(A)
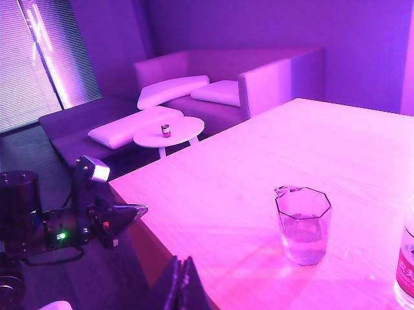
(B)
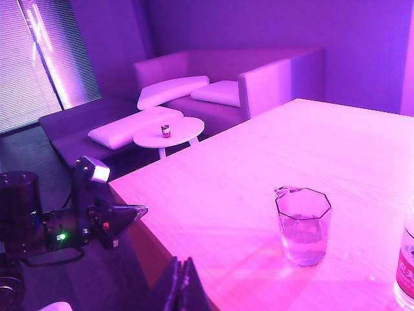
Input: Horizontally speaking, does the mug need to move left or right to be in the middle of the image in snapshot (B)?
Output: left
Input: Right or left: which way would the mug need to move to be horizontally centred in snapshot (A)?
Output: left
